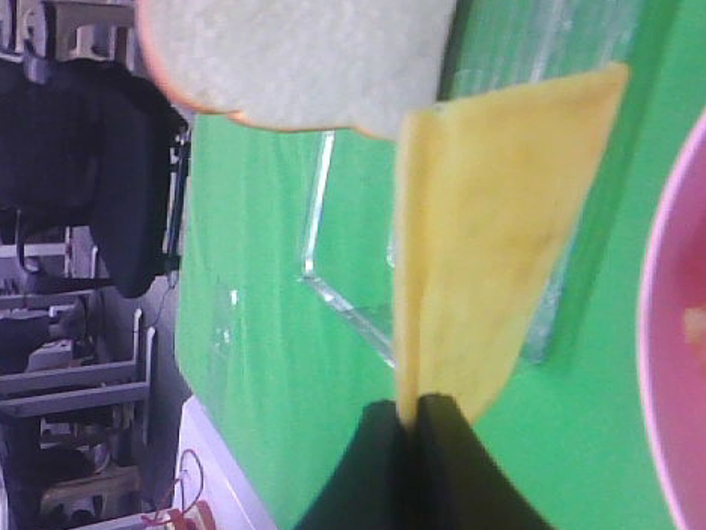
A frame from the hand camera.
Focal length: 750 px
more distant of the surface at (423, 67) / the surface at (116, 298) = surface at (116, 298)
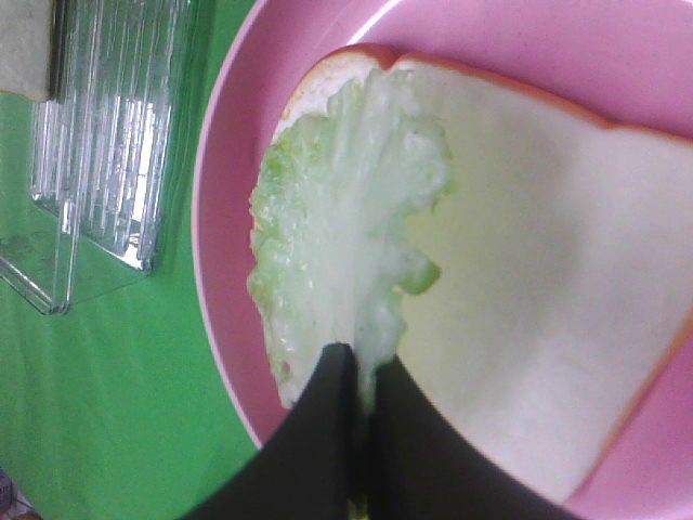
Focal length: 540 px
more distant of the surface at (242, 450) / the surface at (597, 464) = surface at (242, 450)
